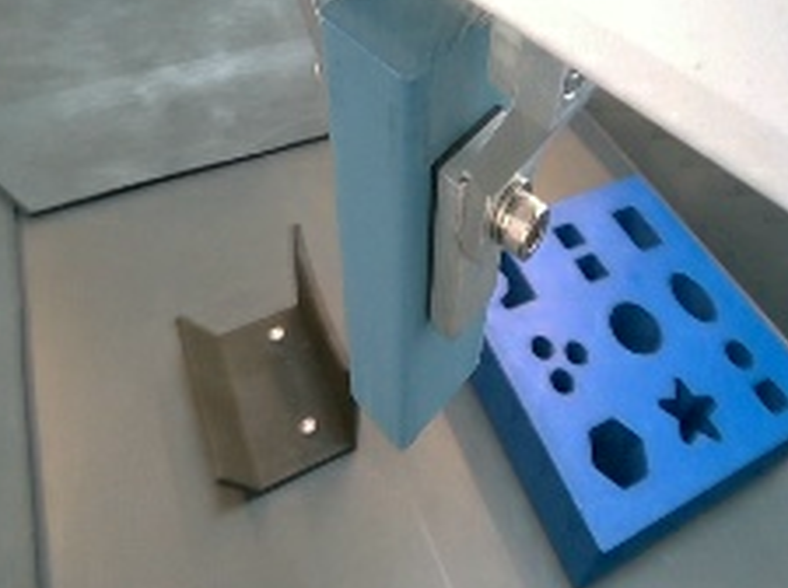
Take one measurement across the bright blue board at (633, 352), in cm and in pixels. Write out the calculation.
Actual size ≈ 23.4 cm
Edge pixels: (504, 446), (731, 282)
Size in the image = sqrt((731 - 504)^2 + (446 - 282)^2) = 280 px
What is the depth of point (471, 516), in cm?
40.3
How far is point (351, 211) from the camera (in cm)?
13.3
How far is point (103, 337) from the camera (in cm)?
45.8
